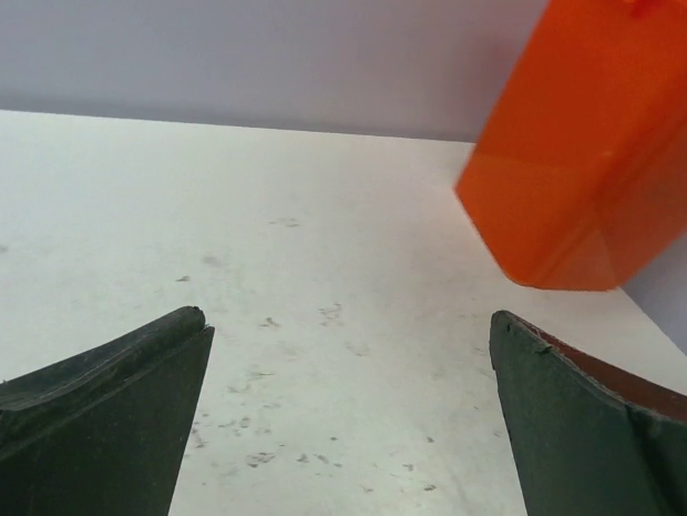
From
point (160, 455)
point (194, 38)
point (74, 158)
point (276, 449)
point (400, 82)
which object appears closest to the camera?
point (160, 455)

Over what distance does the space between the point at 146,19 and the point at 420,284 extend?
0.448m

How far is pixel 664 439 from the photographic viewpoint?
0.198 feet

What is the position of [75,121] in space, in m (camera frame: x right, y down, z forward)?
(-0.322, -0.164, 0.589)

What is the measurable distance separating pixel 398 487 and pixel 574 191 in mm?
387

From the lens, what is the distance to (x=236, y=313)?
0.467 m

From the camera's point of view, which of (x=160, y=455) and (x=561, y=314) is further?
(x=561, y=314)

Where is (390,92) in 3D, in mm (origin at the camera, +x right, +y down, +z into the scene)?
(79, -272, 790)

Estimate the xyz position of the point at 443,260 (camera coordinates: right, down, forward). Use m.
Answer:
(0.135, 0.003, 0.639)

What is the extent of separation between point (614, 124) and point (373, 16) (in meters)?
0.363

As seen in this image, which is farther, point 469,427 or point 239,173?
point 239,173

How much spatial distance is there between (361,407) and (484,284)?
0.278 meters

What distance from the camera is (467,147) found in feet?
3.046

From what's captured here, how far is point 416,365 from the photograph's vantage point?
495 mm

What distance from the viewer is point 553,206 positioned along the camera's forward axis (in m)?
0.580

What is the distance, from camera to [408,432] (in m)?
0.436

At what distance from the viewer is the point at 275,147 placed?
0.698 metres

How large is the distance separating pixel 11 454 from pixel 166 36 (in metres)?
0.620

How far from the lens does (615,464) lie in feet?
0.237

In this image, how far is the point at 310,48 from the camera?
0.676 meters

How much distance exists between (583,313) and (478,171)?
257 millimetres

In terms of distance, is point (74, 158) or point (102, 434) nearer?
point (102, 434)

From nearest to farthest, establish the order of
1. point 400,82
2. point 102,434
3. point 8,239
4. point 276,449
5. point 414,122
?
point 102,434, point 276,449, point 8,239, point 400,82, point 414,122
